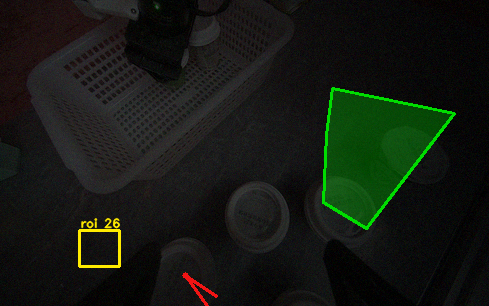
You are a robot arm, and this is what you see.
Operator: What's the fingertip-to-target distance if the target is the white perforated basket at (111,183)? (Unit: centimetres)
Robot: 16.5 centimeters
